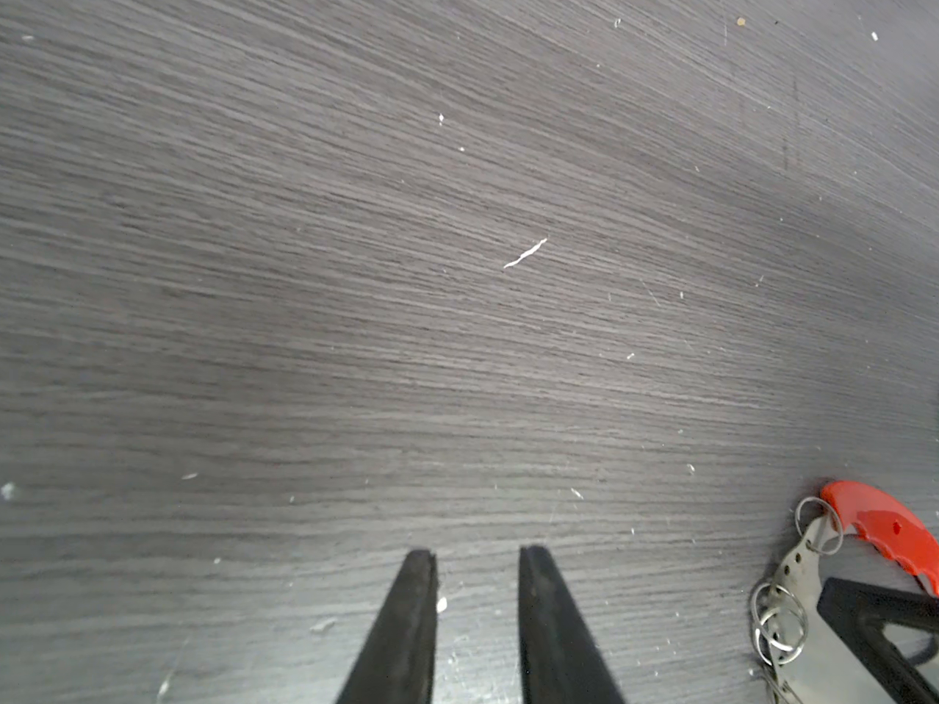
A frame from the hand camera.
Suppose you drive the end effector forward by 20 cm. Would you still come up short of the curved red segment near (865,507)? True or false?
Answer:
false
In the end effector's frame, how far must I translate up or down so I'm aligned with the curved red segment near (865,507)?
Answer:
down: 11.6 cm
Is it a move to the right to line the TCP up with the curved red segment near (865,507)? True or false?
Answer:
true
